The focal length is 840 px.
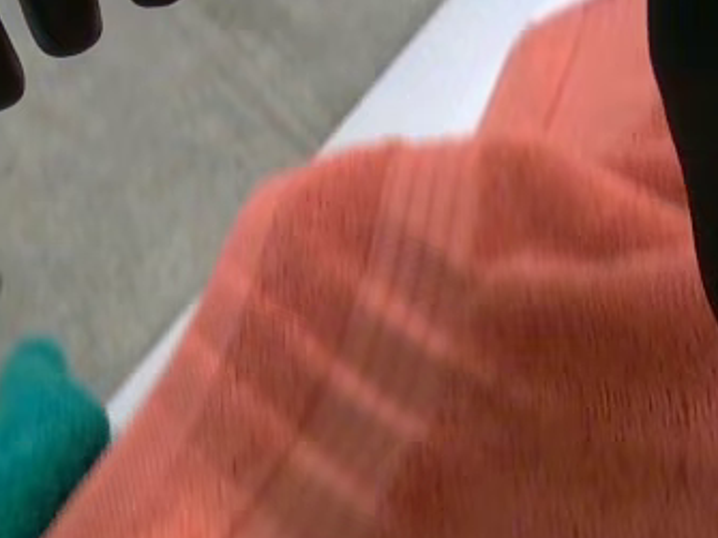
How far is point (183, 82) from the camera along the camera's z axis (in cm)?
54.7

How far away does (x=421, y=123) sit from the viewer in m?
0.459

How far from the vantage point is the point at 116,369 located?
1.743 feet

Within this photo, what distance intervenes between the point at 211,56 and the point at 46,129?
0.119 meters

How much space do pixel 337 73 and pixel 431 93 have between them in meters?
0.132

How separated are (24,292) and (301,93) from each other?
0.750 feet

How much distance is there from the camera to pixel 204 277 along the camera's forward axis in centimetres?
55.7

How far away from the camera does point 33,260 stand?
19.93 inches

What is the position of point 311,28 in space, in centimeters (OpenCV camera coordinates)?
(-3.4, -16.8, 58.8)

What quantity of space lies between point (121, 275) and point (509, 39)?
27.5 cm

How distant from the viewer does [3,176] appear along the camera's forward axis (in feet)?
1.630

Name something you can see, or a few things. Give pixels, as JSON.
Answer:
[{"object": "orange towel", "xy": [521, 485]}]

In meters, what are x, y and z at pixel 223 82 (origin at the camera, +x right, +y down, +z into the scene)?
(-0.091, -0.125, 0.559)

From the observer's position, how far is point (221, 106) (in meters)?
0.559

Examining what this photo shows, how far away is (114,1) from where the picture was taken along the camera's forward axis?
1.720ft
